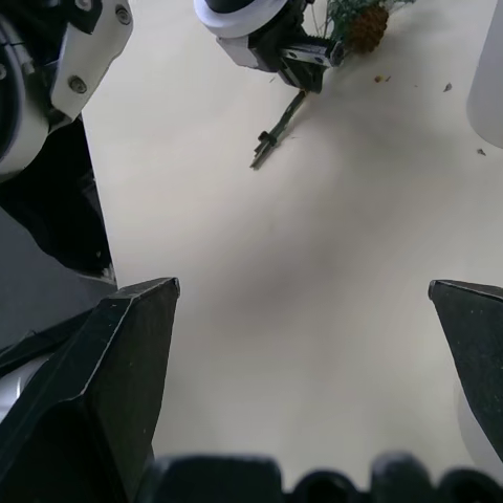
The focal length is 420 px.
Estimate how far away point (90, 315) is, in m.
0.07
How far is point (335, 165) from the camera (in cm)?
28.4
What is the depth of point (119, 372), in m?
0.07
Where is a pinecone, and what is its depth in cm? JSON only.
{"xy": [364, 36], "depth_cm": 31.9}
